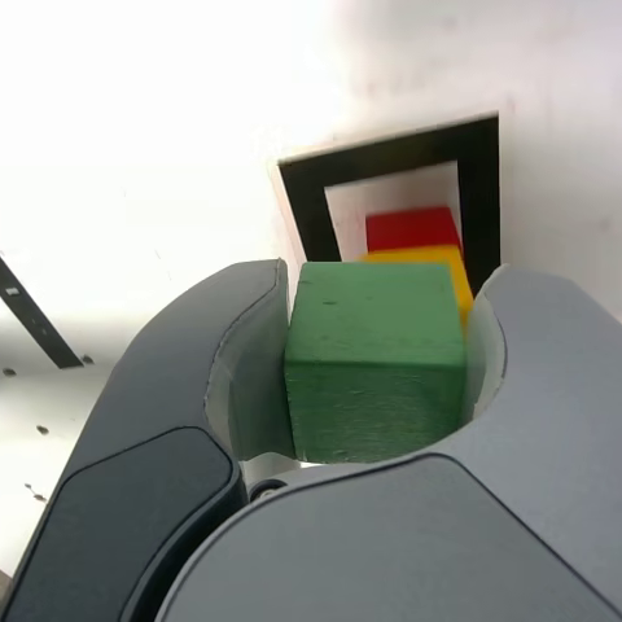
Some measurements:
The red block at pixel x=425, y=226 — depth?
23.3 cm.
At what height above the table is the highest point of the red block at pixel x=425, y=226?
2.6 cm.
